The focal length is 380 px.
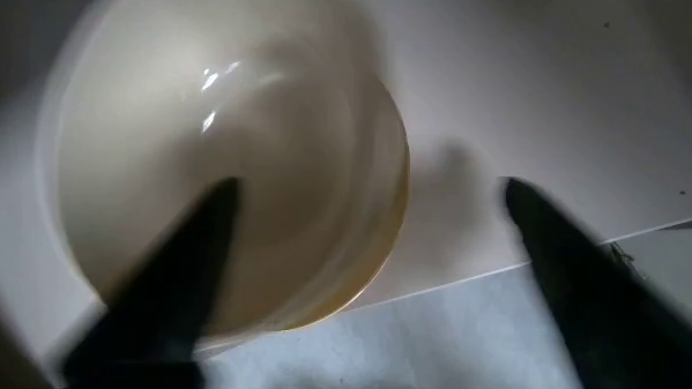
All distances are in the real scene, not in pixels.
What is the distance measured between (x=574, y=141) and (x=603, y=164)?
16 mm

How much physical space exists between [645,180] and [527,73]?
70 mm

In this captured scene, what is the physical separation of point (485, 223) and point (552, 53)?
0.08 metres

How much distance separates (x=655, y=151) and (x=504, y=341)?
1.516 feet

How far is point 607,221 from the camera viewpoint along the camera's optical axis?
0.17m

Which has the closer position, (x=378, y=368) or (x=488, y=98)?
(x=488, y=98)

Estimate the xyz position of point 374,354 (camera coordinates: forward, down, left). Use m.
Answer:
(0.609, 0.261, -0.047)

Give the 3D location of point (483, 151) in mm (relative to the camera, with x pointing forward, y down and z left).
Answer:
(179, -20, -66)

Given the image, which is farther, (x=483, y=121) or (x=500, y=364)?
(x=500, y=364)

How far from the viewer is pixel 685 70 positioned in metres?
0.16

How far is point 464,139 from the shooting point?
18.1 cm

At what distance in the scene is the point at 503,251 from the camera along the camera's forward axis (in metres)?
0.18

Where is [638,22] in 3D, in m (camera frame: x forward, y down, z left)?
(0.161, -0.075, -0.127)

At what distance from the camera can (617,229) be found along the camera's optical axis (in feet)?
0.55

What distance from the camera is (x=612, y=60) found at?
164 mm

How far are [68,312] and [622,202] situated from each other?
1.020 ft

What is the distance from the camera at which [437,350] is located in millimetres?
578

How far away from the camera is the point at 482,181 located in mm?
180

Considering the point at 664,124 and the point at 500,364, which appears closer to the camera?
the point at 664,124

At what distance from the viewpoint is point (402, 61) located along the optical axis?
0.19 metres
